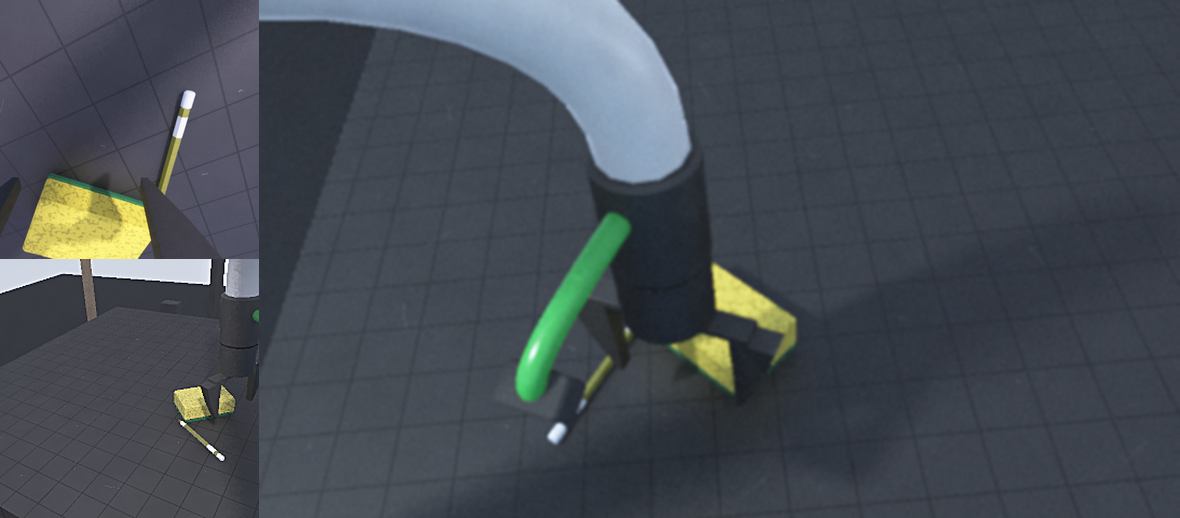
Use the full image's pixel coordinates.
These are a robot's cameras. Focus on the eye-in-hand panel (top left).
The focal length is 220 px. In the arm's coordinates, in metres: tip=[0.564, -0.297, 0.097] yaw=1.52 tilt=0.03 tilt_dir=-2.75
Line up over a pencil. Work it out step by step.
Pencil: at (176, 138)
Where the gripper would land: (84, 153)
Error right in the picture: about 0.071 m
Error up in the picture: about 0.018 m
Picture right, in the arm's axes = (cos(yaw), sin(yaw)) = (cos(1.52), sin(1.52)) = (0.051, 0.999)
Picture up, in the arm's axes = (-sin(yaw), cos(yaw)) = (-0.999, 0.051)
Move = error right * picture right + error up * picture up = 0.071 * (0.051, 0.999) + 0.018 * (-0.999, 0.051) = (-0.014, 0.072) m
Goal = tip + move = (0.564, -0.297) + (-0.014, 0.072) = (0.550, -0.225) m
Distance to move = sqrt((-0.014)^2 + 0.072^2) = 0.073 m
Lined up before moving (within 0.02 m)? 0.073 >= 0.02, so no
